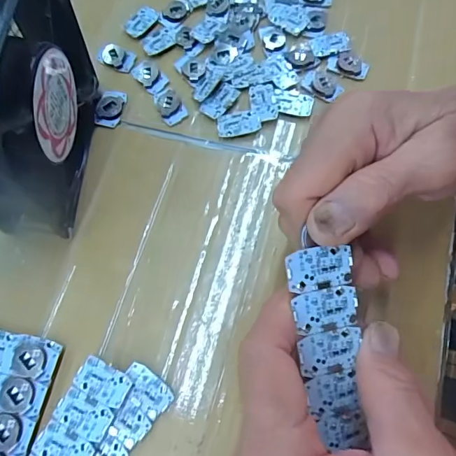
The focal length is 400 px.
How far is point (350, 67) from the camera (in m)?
0.288
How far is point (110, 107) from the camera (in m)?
0.283
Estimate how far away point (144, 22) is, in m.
0.306
